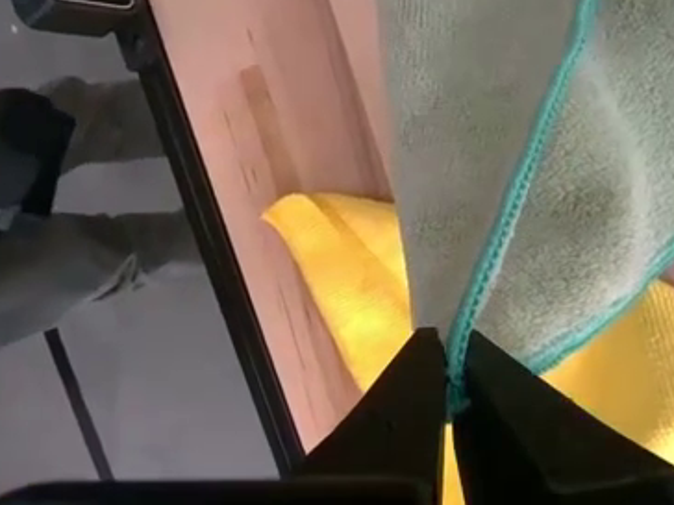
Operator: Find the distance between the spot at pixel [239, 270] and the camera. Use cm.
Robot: 31.3 cm
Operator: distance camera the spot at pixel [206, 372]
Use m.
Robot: 1.591 m
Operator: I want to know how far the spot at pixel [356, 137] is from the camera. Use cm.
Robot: 25.9 cm
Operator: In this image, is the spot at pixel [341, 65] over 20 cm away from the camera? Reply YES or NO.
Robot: YES
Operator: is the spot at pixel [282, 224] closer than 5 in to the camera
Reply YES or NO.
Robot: NO
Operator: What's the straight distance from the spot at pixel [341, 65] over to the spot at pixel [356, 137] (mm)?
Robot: 31 mm
